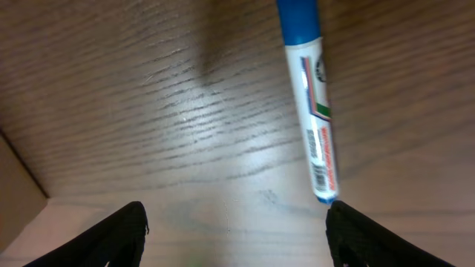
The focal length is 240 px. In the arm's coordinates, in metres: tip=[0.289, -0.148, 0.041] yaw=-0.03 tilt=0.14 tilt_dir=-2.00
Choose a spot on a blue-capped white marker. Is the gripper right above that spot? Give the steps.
Blue-capped white marker: at (317, 114)
Going straight down, the gripper lands at: (241, 139)
Error right in the image ≈ 0.036 m
Error up in the image ≈ 0.027 m
Image right, in the arm's axes = (cos(yaw), sin(yaw)) = (cos(-0.03), sin(-0.03)) = (1.000, -0.030)
Image up, in the arm's axes = (-sin(yaw), cos(yaw)) = (0.030, 1.000)
Move = error right * image right + error up * image up = 0.036 * (1.000, -0.030) + 0.027 * (0.030, 1.000) = (0.037, 0.026) m
Target = tip + move = (0.289, -0.148) + (0.037, 0.026) = (0.326, -0.122) m
Length of the move = sqrt(0.037^2 + 0.026^2) = 0.045 m
Lined up (within 0.02 m)? 0.045 >= 0.02, so no
